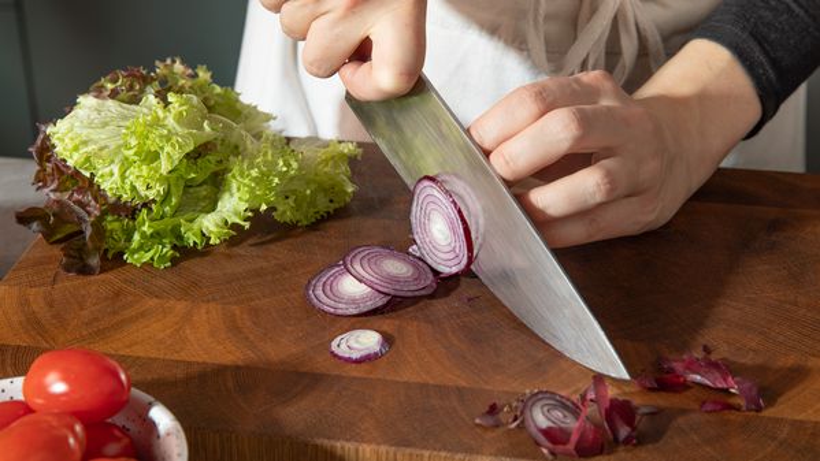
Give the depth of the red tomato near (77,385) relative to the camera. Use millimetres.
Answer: 711mm.
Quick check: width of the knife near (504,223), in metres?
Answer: About 0.038m across.
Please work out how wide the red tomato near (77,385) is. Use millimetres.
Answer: That'd be about 28mm.
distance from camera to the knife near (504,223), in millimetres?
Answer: The camera is 862mm from the knife near (504,223).
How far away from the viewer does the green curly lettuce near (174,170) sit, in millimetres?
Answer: 922mm or so.
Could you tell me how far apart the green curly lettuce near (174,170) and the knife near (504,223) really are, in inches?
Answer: Somewhere around 7.5in.
